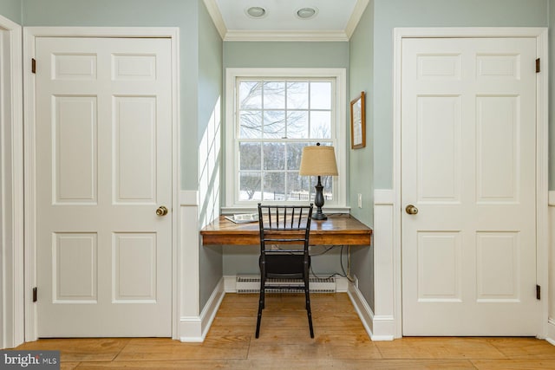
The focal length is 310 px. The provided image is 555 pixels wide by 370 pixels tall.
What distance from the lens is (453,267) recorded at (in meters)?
2.23

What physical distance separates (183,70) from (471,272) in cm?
248

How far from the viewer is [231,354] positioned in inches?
80.9

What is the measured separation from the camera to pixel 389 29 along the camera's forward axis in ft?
7.18

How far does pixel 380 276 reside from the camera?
7.32 ft

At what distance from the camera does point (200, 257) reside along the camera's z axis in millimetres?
2277

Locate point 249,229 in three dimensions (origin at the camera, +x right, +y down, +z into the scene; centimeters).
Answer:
(-21, 33, 234)

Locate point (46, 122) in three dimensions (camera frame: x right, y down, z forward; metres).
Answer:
(-1.60, -0.43, 2.17)

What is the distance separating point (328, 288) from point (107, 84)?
2.56 m

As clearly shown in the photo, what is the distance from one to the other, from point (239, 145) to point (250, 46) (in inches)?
37.6

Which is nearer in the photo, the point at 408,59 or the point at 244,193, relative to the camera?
the point at 408,59

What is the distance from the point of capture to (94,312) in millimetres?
2221

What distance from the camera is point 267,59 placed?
9.96ft

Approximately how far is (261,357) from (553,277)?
210 centimetres

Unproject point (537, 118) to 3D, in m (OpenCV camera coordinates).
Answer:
(1.82, -0.47, 2.20)

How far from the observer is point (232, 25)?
2869 millimetres

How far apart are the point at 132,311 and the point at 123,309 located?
0.20 feet

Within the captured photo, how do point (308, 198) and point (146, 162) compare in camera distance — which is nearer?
point (146, 162)

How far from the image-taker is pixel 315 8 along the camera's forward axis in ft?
8.45

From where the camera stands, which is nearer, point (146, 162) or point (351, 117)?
point (146, 162)

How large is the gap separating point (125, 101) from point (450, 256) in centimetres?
254
